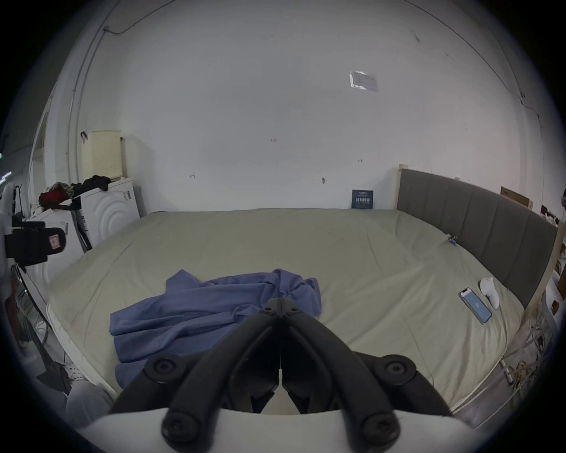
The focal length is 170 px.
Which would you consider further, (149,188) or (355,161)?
(149,188)

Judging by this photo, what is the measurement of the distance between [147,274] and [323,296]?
567 millimetres

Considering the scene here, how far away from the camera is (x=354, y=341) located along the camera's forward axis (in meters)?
0.263

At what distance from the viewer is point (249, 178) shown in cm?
112.9

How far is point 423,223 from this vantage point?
714 mm

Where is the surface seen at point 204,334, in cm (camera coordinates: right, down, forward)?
(-16.4, 22.5, 27.7)

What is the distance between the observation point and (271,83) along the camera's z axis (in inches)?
34.12

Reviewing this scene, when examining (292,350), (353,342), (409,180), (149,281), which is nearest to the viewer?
(292,350)

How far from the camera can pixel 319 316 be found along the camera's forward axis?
33.5cm

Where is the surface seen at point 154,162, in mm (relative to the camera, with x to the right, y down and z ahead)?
(-1091, -547, 1077)

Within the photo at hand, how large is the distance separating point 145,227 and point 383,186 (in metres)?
1.698

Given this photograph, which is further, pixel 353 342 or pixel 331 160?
pixel 331 160

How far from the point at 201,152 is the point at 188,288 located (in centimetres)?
103.8

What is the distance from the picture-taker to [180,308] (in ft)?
1.086

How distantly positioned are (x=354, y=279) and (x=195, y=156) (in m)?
1.267

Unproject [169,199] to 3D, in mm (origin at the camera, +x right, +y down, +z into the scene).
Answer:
(-961, -230, 1200)

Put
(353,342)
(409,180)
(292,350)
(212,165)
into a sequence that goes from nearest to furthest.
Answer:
(292,350) < (353,342) < (409,180) < (212,165)

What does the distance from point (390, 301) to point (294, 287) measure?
256 millimetres

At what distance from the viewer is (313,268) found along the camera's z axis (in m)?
0.497

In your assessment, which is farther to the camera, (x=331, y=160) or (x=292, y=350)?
(x=331, y=160)

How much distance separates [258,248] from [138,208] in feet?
4.814

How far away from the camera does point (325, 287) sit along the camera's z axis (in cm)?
41.8

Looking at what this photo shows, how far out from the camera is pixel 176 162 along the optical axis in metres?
1.083
